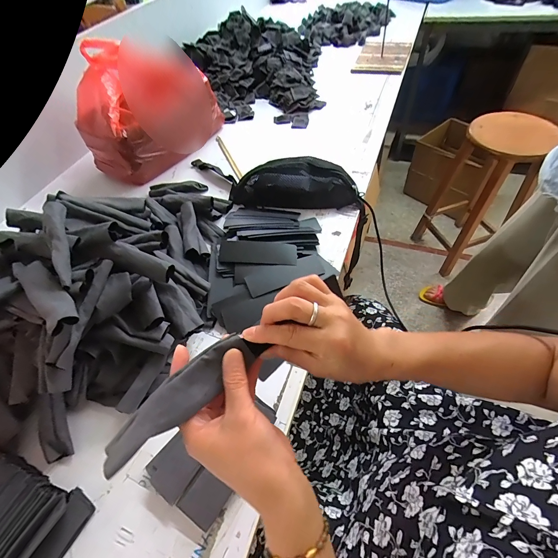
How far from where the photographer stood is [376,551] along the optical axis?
30.6 centimetres

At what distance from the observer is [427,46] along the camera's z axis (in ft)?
4.924

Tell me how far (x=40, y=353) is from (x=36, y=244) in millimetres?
166

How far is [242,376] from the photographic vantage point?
273mm

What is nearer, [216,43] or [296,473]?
[296,473]

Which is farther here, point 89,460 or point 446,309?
point 446,309

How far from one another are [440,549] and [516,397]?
0.187 meters

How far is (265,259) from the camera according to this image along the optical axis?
575 mm

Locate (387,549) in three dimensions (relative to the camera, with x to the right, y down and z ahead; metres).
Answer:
(0.107, 0.267, 0.297)

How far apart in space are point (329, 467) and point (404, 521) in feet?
0.868

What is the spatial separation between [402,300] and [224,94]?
1121mm

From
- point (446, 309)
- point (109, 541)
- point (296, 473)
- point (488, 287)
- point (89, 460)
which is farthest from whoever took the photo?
point (446, 309)

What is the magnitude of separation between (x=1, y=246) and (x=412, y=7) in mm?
1612

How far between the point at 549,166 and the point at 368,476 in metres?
0.645

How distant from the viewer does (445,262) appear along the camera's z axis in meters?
1.400

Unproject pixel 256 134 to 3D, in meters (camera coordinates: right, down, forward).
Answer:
(-0.076, -0.479, 1.000)

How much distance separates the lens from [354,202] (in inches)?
26.79

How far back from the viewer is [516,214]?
785 millimetres

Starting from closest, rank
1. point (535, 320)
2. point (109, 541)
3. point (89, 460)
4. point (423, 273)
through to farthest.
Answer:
point (109, 541)
point (89, 460)
point (535, 320)
point (423, 273)

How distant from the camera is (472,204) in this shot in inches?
59.59

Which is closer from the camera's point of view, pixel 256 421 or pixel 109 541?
pixel 256 421

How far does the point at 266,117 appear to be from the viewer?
95.9 centimetres

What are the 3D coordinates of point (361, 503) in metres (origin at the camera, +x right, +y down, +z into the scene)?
(0.105, 0.286, 0.384)
